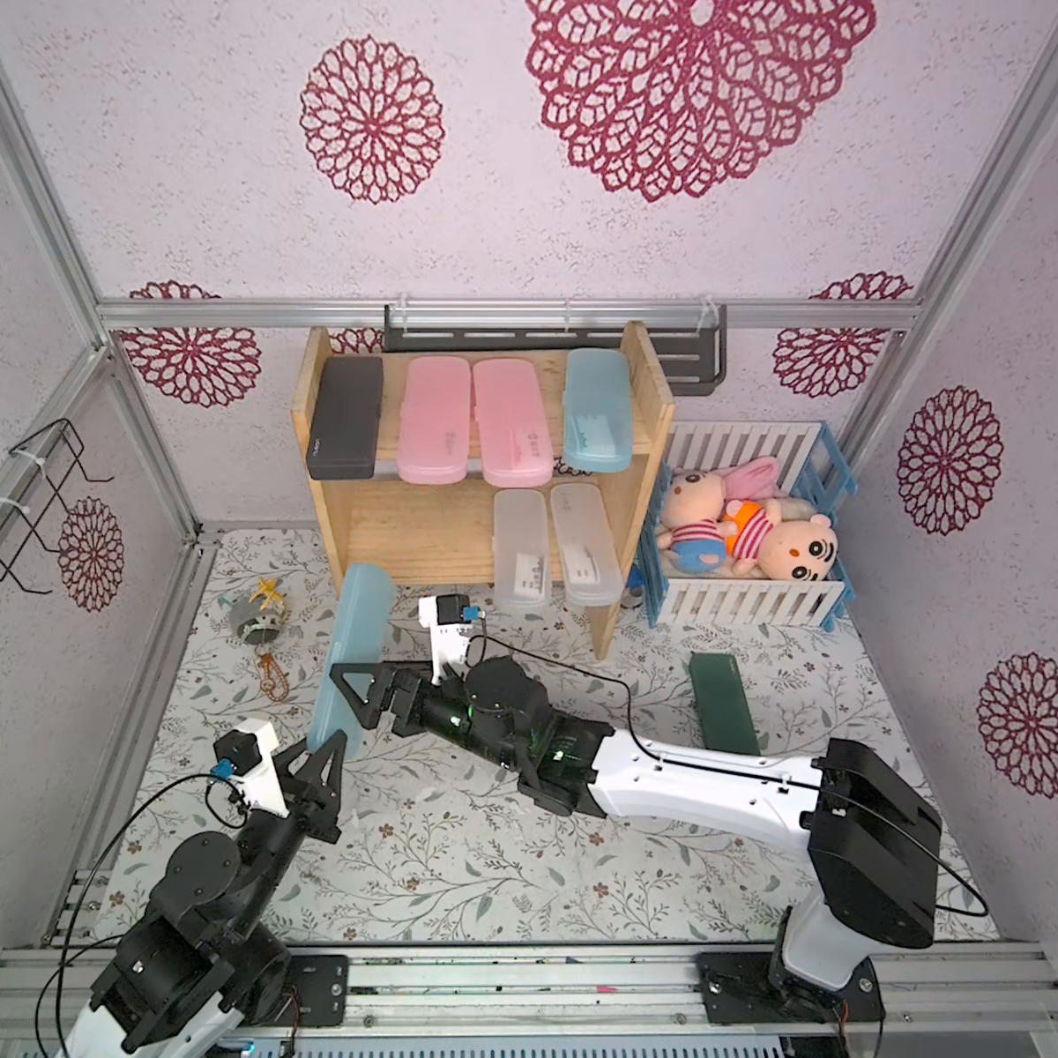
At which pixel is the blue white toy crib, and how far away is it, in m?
(812, 466), 1.166 m
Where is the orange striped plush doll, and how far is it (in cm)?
(783, 538), 102.7 cm
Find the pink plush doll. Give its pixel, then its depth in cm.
(697, 503), 106.4 cm
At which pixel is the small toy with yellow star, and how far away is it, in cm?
(262, 619), 102.7 cm
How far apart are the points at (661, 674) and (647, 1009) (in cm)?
46.1
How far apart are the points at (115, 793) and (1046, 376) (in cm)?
130.9
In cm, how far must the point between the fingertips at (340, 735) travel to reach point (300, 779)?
7.9
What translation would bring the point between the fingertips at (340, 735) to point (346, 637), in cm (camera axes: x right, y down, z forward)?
0.6, -10.5, -0.3
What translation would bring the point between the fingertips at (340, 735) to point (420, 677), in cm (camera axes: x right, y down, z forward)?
9.1, -7.2, -7.0
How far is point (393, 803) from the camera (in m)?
0.901
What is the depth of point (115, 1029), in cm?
52.1
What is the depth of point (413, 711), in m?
0.642
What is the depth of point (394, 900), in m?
0.827
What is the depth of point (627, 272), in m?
0.928
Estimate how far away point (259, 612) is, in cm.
102.6
